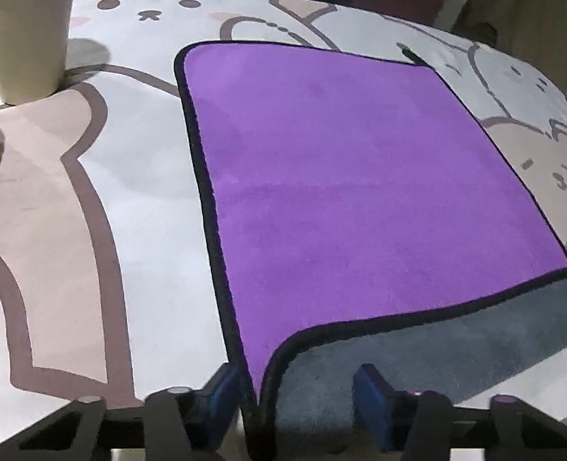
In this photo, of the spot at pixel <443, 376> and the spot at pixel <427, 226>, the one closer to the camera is the spot at pixel <443, 376>.
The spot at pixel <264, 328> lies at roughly one hundred eighty-two millimetres from the camera.
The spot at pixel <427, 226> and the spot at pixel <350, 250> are sixty-seven millimetres apart.
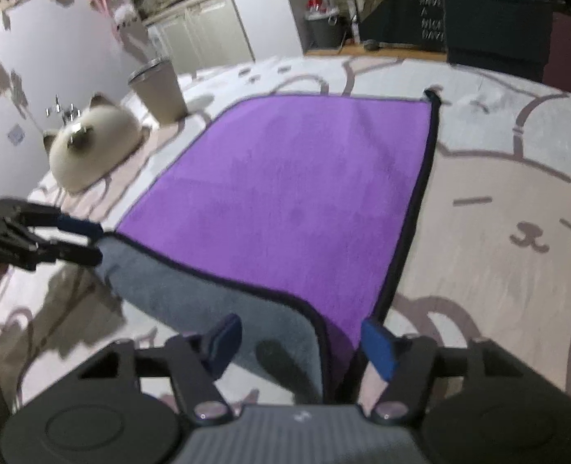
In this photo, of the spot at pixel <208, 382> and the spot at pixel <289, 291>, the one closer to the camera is the spot at pixel <208, 382>.
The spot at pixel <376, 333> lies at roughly one hundred ten millimetres from the camera.
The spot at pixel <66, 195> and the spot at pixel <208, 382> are five hundred forty-five millimetres apart.
